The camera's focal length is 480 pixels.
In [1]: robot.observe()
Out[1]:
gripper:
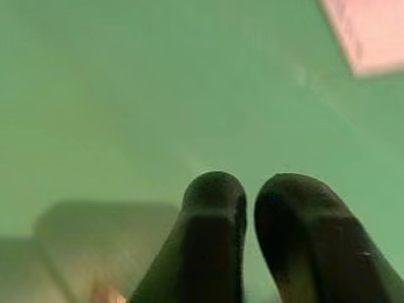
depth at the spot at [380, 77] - 20cm.
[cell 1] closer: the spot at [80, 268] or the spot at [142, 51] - The spot at [80, 268].
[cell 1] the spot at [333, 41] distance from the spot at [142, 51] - 8cm.
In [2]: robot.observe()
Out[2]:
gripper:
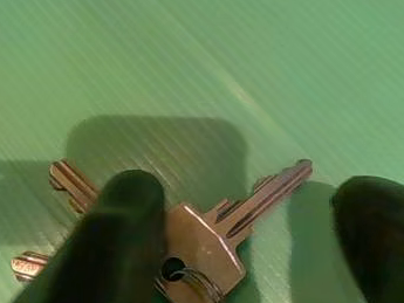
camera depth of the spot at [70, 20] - 15cm.
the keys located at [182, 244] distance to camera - 11cm.
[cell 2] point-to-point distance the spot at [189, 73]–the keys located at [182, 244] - 5cm.
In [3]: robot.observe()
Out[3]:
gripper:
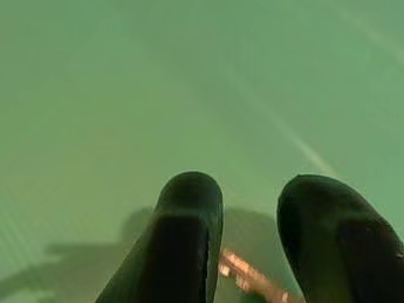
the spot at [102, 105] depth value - 20cm.
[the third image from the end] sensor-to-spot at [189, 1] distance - 21cm.
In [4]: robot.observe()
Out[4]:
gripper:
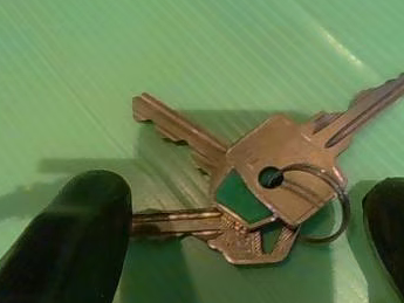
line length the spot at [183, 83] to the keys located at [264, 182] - 4cm.
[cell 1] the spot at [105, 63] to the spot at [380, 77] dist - 11cm.
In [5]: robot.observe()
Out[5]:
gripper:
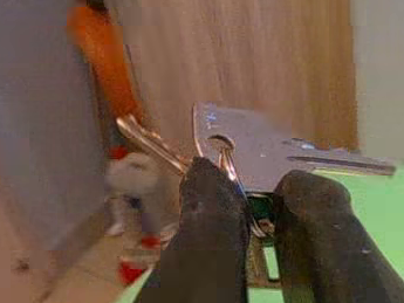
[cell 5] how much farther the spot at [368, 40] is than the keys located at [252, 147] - 37cm.
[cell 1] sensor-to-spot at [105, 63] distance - 19cm.
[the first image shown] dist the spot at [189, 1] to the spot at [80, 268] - 12cm.
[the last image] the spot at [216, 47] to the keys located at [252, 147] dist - 71cm.
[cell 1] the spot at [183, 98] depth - 18cm.
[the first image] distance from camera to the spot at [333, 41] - 20cm.
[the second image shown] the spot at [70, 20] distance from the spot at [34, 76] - 2cm.
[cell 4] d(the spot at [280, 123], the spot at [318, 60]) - 3cm.
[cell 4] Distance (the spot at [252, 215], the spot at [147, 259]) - 3cm.
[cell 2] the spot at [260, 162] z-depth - 13cm.
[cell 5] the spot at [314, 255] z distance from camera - 7cm.
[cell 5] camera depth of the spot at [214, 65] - 84cm.
